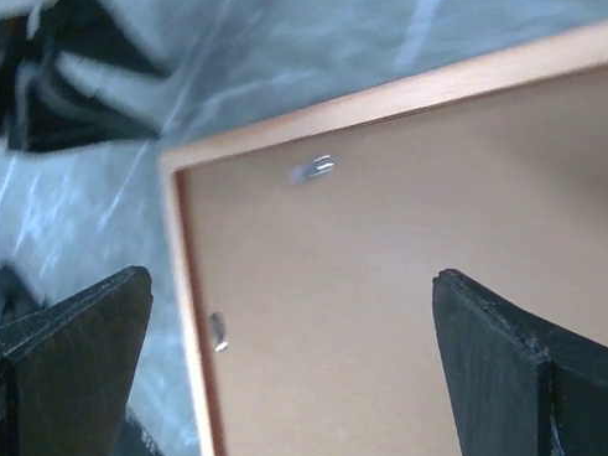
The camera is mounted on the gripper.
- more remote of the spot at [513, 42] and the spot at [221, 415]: spot at [221, 415]
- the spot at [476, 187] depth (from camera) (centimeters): 23
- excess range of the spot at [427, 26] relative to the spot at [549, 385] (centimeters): 16
